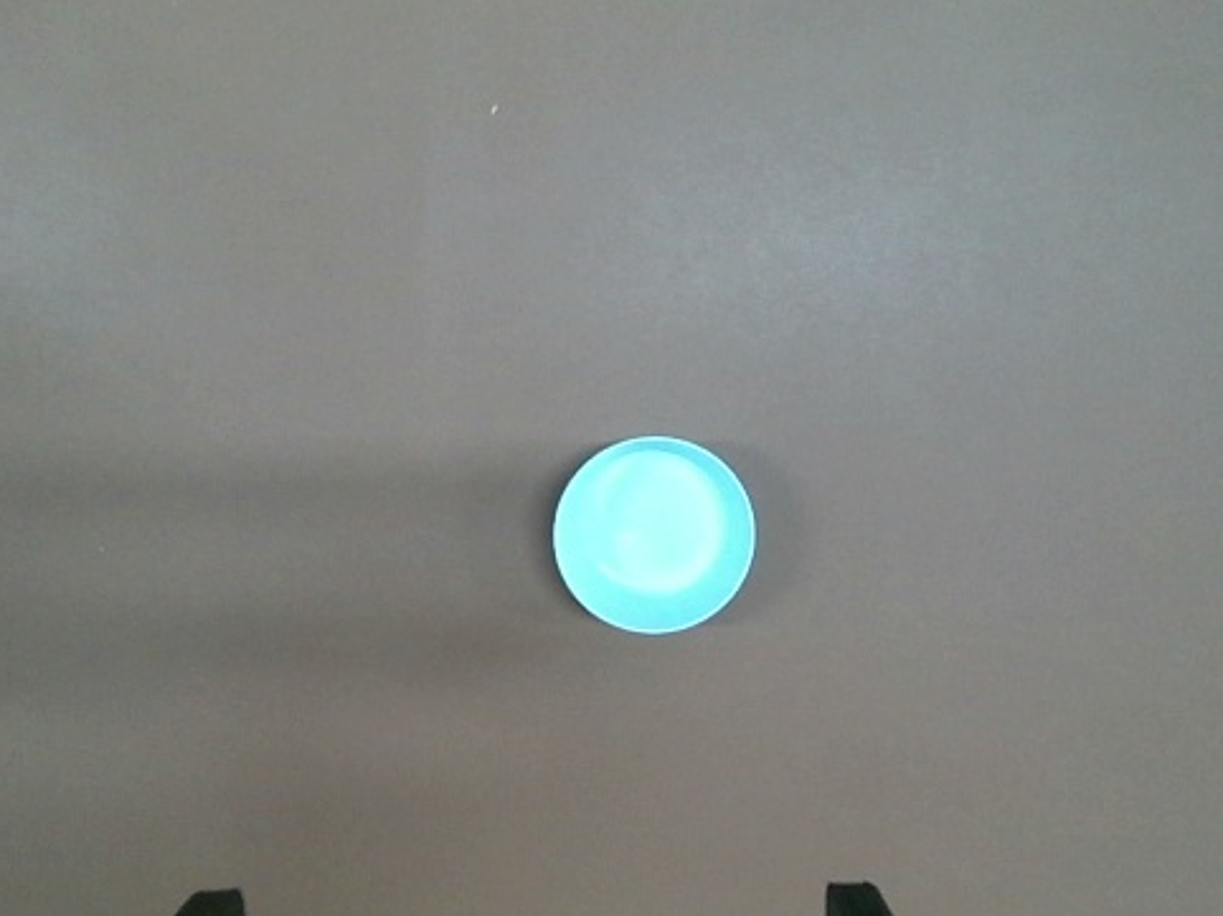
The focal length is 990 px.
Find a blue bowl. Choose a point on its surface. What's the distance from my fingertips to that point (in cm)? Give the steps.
Where the fingertips would meet: pixel (538, 902), depth ~ 16.4 cm
Blue bowl: pixel (655, 516), depth ~ 61.4 cm
Forward = object depth - fingertip depth = 61.4 - 16.4 = 45.0 cm
Right of the fingertips ~ 4.4 cm
Down from the fingertips ~ -7.7 cm
Total distance = sqrt(forward**2 + right**2 + down**2) = sqrt(45.0**2 + 4.4**2 + (-7.7)**2) = 45.9 cm
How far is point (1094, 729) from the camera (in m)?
0.645
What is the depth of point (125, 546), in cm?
64.5
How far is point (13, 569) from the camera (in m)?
0.651
